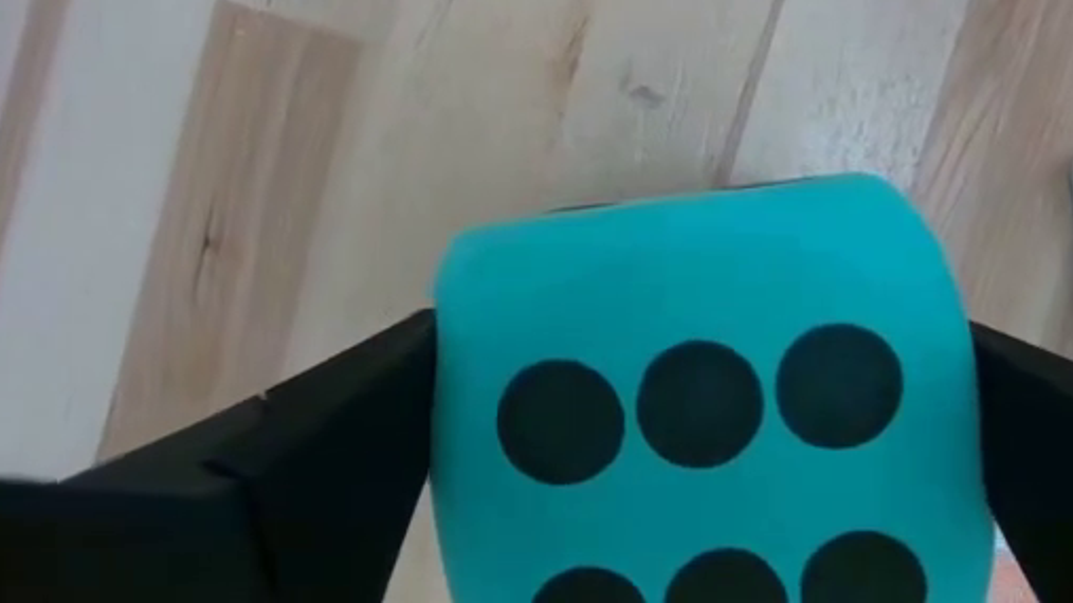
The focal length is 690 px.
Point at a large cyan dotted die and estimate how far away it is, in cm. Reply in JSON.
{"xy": [710, 447], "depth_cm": 8.9}
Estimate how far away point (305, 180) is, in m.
0.162
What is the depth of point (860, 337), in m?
0.089
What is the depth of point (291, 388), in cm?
7.7
